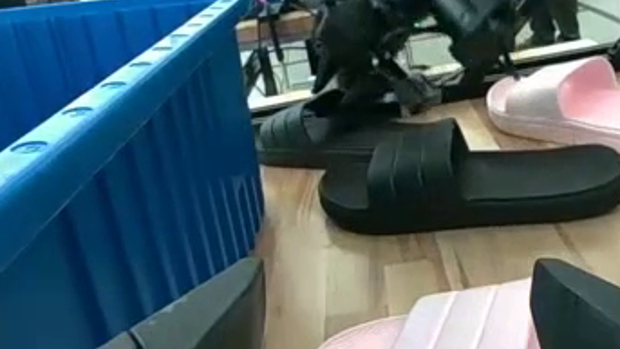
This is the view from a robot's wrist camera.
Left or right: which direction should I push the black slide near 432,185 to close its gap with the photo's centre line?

Left.

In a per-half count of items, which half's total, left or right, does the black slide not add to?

Left.

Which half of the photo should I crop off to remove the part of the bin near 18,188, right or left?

Left.

